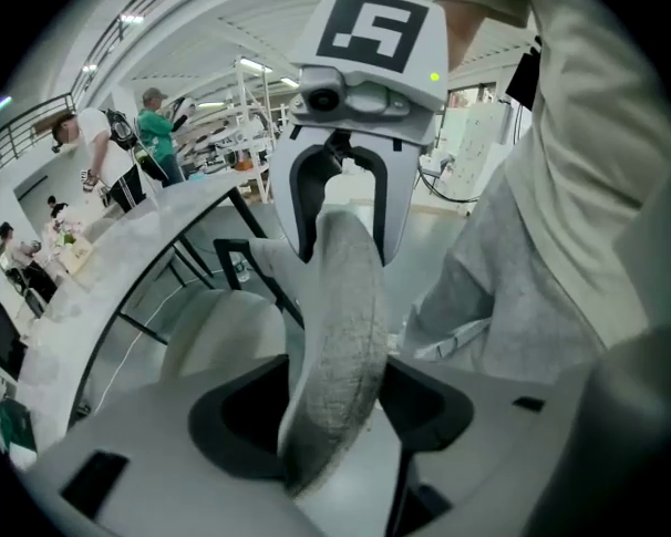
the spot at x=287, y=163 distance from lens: 132 millimeters.
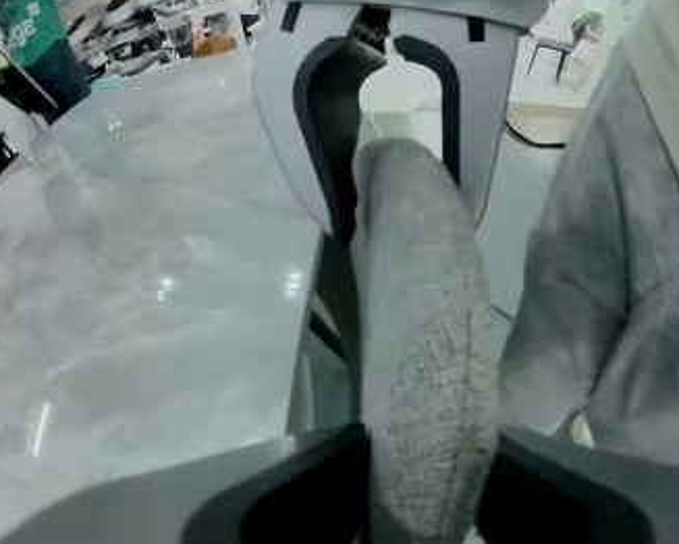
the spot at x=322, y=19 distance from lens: 125 millimeters.
